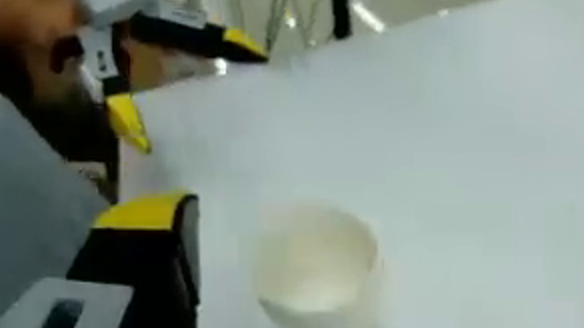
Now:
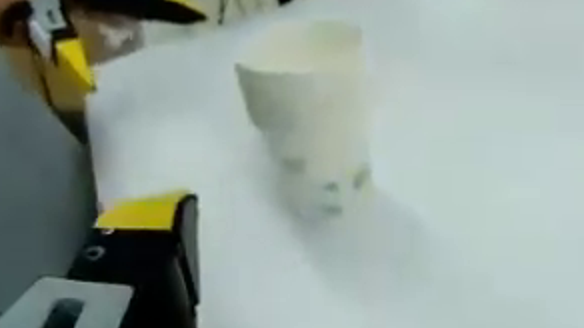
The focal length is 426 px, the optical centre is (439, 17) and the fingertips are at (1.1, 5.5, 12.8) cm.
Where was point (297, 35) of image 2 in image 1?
[310, 224]
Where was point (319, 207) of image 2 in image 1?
out of view
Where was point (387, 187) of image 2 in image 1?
[402, 301]
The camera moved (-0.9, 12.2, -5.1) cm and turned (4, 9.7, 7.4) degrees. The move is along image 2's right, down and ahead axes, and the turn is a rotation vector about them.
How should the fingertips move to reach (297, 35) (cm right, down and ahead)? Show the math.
In image 1: (310, 224)
Lens distortion: too large to triangulate
Estimated depth ≈ 24.2 cm
Right of the camera ≈ -8.4 cm
Down from the camera ≈ 1.1 cm
From the fingertips = (right, down, depth) - fingertips = (-8.4, 1.1, 24.2) - (1.1, 5.5, 12.8) = (-9.5, -4.4, 11.4) cm
Would closing now pinch that exact spot? no
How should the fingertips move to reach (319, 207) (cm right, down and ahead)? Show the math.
In image 1: out of view, so can't triangulate
Estimated depth ≈ 22.8 cm
Right of the camera ≈ -7.2 cm
Down from the camera ≈ 11.3 cm
From the fingertips = (right, down, depth) - fingertips = (-7.2, 11.3, 22.8) - (1.1, 5.5, 12.8) = (-8.3, 5.8, 10.0) cm
Would closing now pinch that exact spot? no
